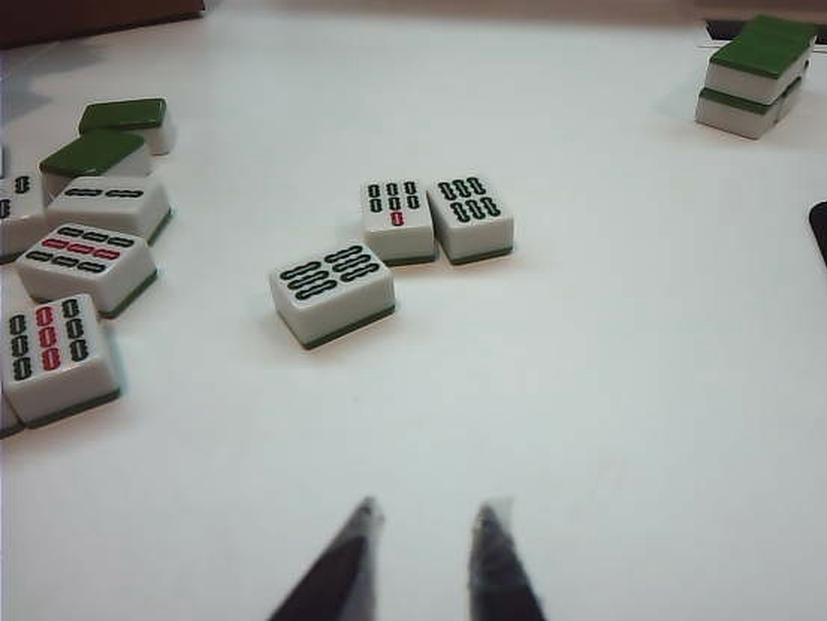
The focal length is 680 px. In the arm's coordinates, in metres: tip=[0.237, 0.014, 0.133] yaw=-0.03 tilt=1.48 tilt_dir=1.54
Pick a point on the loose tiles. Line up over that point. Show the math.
Loose tiles: pixel (397, 240)
Where the gripper would land: below the image
Offset right in the image ~ -0.038 m
Offset up in the image ~ 0.213 m
Image right, in the arm's axes = (cos(yaw), sin(yaw)) = (cos(-0.03), sin(-0.03)) = (1.000, -0.030)
Image up, in the arm's axes = (-sin(yaw), cos(yaw)) = (0.030, 1.000)
Move = offset right * image right + offset up * image up = -0.038 * (1.000, -0.030) + 0.213 * (0.030, 1.000) = (-0.032, 0.214) m
New position = tip + move = (0.237, 0.014) + (-0.032, 0.214) = (0.205, 0.228) m
Length of the move = sqrt((-0.032)**2 + 0.214**2) = 0.216 m
Lined up before the move (within 0.02 m)? 0.216 >= 0.02, so no
